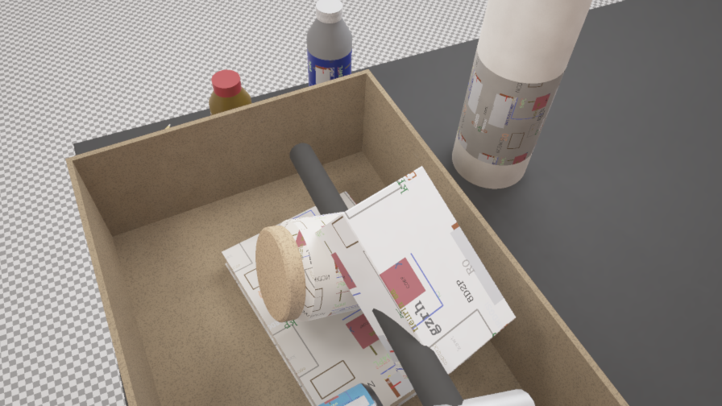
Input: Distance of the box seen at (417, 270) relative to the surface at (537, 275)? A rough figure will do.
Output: Approximately 24 centimeters
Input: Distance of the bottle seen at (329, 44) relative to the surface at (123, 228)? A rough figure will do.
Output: Approximately 30 centimeters
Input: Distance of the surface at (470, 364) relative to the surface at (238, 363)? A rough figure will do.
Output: Approximately 21 centimeters
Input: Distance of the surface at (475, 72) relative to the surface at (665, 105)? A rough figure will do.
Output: Approximately 34 centimeters
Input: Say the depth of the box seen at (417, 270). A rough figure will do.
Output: Approximately 41 centimeters
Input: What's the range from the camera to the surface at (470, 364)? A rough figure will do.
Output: Approximately 53 centimeters
